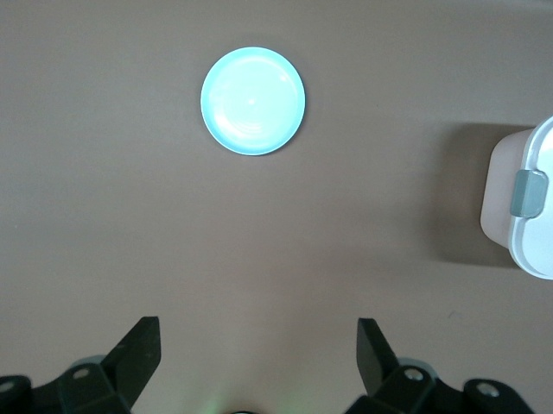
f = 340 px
How far does the camera sit from the light blue plate at (251,101)?
A: 59.7 cm
B: 84.8 cm
C: 120.4 cm
D: 42.1 cm
Answer:
A: 59.7 cm
For my depth test, please say which of the spot at pixel (279,61) and the white lidded box at (527,208) is the farther object.
A: the spot at pixel (279,61)
B: the white lidded box at (527,208)
Answer:
A: the spot at pixel (279,61)
how far the spot at pixel (286,153) from the light blue plate at (251,101)
A: 5.0 cm
B: 11.1 cm
C: 24.3 cm
Answer:
B: 11.1 cm
How far apart, point to point, are the spot at pixel (279,61) and the white lidded box at (527,208)?
A: 27.3 cm
B: 16.8 cm
C: 44.2 cm
D: 10.3 cm
Answer:
C: 44.2 cm
How far back from the lens is the spot at pixel (345,365)?
A: 110.5 cm
B: 67.4 cm
Answer:
B: 67.4 cm
For this image, determine the depth of the spot at pixel (286,153).
A: 61.6 cm
B: 94.7 cm
Answer:
A: 61.6 cm
